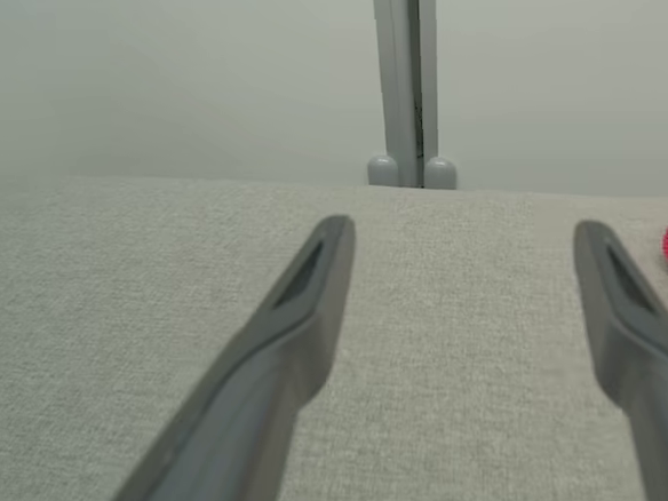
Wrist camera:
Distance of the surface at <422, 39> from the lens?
582mm
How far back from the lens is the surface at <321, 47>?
620mm
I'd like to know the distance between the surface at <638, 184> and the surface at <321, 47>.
397mm
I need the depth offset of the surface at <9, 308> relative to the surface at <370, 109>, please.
-324mm
